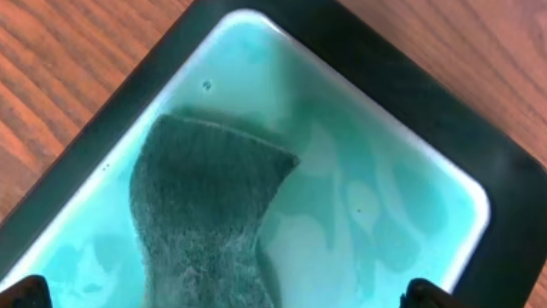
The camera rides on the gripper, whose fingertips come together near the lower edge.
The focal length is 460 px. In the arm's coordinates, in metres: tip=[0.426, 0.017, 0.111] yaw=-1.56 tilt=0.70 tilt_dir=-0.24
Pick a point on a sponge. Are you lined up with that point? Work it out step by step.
Sponge: pixel (210, 174)
Where the gripper would land if lowered vertically: (177, 273)
Offset right in the image ≈ 0.011 m
Offset up in the image ≈ 0.039 m
Image right, in the arm's axes = (cos(yaw), sin(yaw)) = (cos(-1.56), sin(-1.56)) = (0.011, -1.000)
Image up, in the arm's axes = (-sin(yaw), cos(yaw)) = (1.000, 0.011)
Move = offset right × image right + offset up × image up = 0.011 × (0.011, -1.000) + 0.039 × (1.000, 0.011) = (0.039, -0.011) m
New position = tip + move = (0.426, 0.017) + (0.039, -0.011) = (0.465, 0.006) m
Length of the move = √(0.039² + (-0.011)²) = 0.041 m
Lined up (within 0.02 m)? 0.041 ≥ 0.02, so no
